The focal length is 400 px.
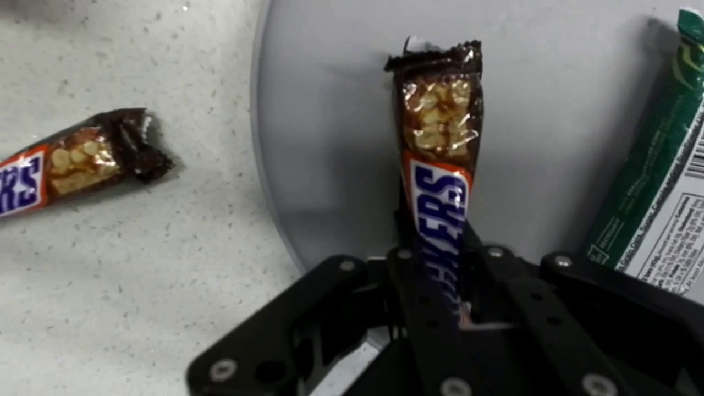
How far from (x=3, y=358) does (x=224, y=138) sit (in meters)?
0.185

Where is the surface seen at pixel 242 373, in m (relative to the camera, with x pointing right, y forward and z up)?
(-0.023, 0.081, -0.036)

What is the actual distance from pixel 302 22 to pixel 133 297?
0.160 meters

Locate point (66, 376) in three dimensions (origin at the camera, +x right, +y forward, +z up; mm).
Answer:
(-161, 224, -102)

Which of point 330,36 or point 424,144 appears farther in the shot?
point 330,36

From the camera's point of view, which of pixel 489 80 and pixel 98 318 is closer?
pixel 489 80

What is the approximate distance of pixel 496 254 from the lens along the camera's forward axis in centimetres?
12.4

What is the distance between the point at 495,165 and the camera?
0.173 meters

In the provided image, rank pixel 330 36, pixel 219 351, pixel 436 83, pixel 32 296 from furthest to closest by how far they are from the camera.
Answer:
1. pixel 32 296
2. pixel 330 36
3. pixel 436 83
4. pixel 219 351

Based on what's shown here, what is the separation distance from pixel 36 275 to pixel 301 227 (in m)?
0.144

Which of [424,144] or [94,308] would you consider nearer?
[424,144]

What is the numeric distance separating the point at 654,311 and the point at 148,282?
0.679ft

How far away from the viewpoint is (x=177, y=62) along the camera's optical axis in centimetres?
16.9

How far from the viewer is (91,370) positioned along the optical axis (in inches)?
8.74

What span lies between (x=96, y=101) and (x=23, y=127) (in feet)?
0.124

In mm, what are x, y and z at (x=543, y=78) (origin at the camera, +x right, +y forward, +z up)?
(75, 161, 46)

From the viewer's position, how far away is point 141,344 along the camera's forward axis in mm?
215

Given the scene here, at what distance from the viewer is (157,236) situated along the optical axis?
0.195 m

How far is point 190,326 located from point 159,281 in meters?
0.030

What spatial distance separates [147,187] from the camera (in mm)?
187

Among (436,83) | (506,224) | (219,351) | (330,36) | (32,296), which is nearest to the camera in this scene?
(219,351)

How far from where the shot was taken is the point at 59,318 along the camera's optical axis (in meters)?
0.212

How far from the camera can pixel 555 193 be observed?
0.176 m
